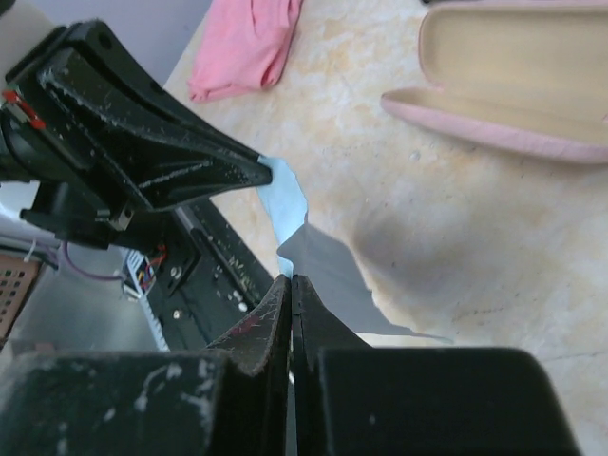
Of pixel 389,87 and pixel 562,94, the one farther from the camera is pixel 389,87.
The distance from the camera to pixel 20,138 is 20.2 cm.
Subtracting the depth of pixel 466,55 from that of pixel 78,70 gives -10.0 cm.
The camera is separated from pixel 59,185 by 38.7 cm.
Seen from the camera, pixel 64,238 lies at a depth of 39.4 cm.
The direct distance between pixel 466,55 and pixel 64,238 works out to 42.0 cm.
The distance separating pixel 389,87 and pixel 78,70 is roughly 25.0 cm.
